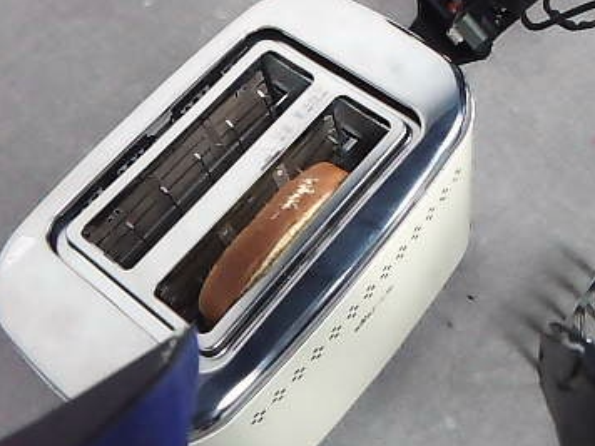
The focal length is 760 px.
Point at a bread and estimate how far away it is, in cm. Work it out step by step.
Location: (294, 204)
Opposite edges: (199, 310), (331, 165)
Size in the image = √((331 − 199)² + (310 − 165)²) = 196 px
Physical size ≈ 9.6 cm
Depth = focal length × physical size / size in the image = 760 × 9.6 / 196 = 37.2 cm
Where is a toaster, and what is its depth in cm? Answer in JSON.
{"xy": [313, 79], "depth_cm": 40.8}
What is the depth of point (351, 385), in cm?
45.2
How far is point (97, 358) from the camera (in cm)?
34.3
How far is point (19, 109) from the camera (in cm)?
64.4
